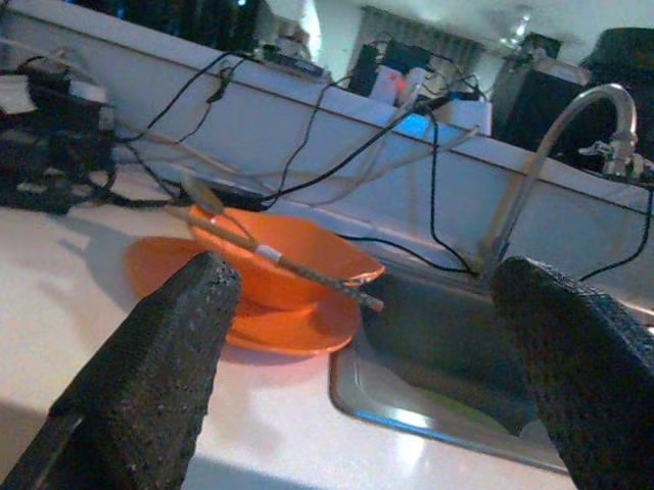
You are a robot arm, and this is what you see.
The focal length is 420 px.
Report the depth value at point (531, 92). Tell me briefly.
Close to 742 mm.
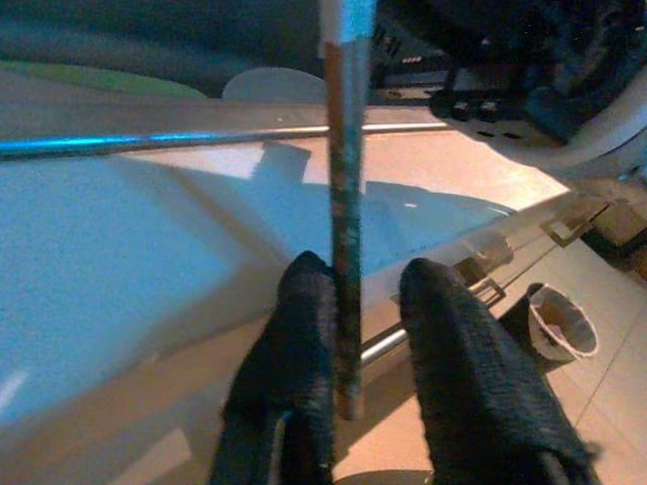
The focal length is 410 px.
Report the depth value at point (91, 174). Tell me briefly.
Close to 107 mm.
